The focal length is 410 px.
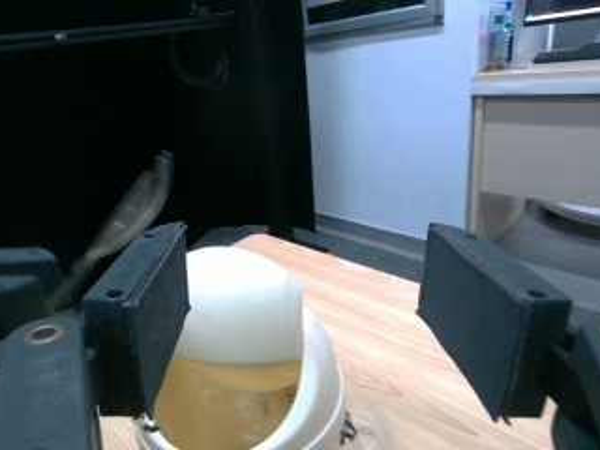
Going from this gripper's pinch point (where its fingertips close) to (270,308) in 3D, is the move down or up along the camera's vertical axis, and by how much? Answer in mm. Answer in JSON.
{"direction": "down", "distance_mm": 37}

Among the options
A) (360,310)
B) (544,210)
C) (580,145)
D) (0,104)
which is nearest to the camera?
(360,310)

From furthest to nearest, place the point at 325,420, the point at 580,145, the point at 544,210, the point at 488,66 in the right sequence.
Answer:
the point at 544,210 → the point at 488,66 → the point at 580,145 → the point at 325,420

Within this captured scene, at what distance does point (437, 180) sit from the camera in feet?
5.33

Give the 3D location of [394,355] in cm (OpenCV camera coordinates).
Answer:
(10.4, 14.5, 45.9)

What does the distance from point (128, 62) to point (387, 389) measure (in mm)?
1405

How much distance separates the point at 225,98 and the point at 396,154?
2.475ft

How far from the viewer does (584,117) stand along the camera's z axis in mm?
1236

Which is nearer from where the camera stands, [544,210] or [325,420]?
[325,420]

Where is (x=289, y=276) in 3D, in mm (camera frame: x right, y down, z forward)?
(-6, 29, 229)

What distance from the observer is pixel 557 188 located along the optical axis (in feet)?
4.47

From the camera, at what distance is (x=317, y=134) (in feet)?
6.39

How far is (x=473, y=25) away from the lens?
1328mm

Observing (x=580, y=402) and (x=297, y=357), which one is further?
(x=297, y=357)

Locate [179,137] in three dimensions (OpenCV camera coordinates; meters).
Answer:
(-0.490, -0.352, 1.612)

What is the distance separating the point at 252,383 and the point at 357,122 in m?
1.65

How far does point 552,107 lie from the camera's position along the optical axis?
1.28 metres

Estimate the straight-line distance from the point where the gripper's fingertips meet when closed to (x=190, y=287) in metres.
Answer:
0.13

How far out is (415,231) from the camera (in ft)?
5.88

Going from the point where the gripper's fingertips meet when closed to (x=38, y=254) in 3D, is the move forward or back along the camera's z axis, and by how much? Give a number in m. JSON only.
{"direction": "forward", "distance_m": 0.035}

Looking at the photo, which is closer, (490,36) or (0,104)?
(0,104)

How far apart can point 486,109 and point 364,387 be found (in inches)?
49.76

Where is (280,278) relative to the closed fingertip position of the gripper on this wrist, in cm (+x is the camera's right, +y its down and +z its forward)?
(-1.2, 2.1, 11.3)

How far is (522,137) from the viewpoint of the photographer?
1372 mm

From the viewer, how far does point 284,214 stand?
6.017ft

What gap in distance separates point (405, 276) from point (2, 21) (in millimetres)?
1600

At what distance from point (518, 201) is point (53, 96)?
1910 millimetres
